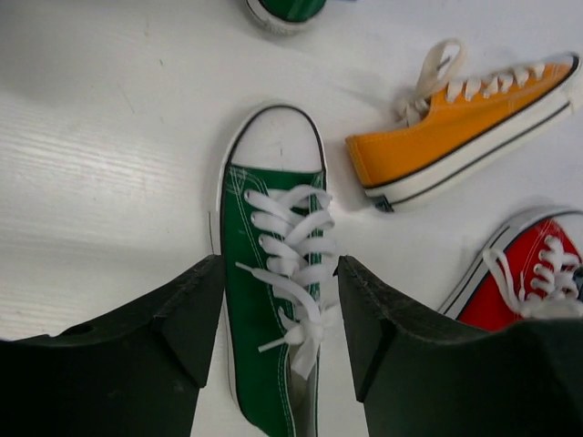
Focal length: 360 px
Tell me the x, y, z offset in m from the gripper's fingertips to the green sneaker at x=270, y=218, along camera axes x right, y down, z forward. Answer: -0.011, -0.020, 0.096
